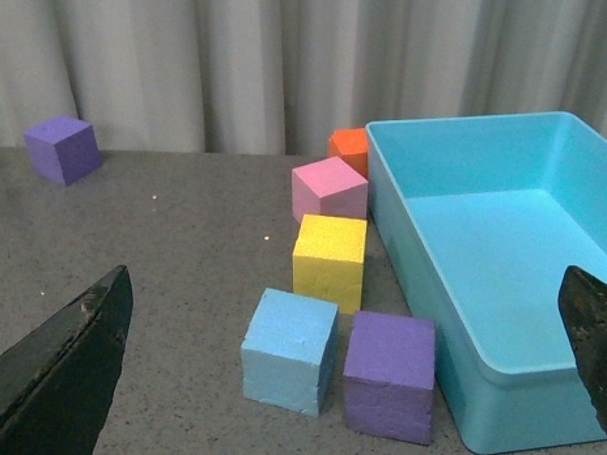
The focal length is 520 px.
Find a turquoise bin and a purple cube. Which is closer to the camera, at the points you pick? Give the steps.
Turquoise bin: pixel (488, 203), depth ≈ 60.3 cm
Purple cube: pixel (389, 366), depth ≈ 34.3 cm
Compare the depths: 34.3 < 60.3
Answer: purple cube
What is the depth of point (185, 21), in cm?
64.1
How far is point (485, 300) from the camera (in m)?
0.470
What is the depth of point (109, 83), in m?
0.690
